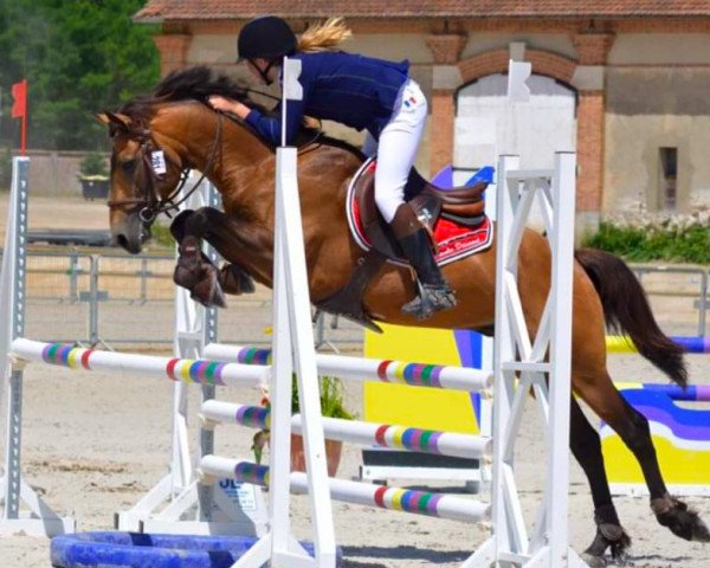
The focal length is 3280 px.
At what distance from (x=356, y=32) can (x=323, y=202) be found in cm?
5018

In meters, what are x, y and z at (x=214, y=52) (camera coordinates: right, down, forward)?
(-2.72, -4.48, 63.53)

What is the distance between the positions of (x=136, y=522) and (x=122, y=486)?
2965 millimetres

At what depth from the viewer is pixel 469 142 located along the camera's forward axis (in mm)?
61187

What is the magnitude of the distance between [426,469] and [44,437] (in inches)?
157

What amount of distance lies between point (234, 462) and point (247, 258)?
97 centimetres

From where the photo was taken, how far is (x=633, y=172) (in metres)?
60.1

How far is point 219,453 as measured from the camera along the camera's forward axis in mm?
19031

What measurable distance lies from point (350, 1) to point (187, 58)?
4294mm

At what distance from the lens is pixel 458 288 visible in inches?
486

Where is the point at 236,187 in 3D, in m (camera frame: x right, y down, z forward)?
(-0.45, -0.36, 12.35)

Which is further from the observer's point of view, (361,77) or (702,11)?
(702,11)

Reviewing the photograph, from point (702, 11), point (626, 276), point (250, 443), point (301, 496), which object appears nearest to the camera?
point (626, 276)

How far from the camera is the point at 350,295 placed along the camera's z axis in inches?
475

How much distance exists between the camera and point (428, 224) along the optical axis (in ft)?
39.6

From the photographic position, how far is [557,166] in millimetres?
10375

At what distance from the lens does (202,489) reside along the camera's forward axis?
13.4 meters

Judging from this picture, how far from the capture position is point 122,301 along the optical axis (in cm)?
3534

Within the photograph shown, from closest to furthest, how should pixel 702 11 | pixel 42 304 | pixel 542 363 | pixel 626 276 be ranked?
pixel 542 363, pixel 626 276, pixel 42 304, pixel 702 11

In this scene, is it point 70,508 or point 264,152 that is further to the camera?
point 70,508

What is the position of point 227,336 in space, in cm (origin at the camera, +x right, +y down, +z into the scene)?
(-123, 51, 3183)

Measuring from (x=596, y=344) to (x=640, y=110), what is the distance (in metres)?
46.7
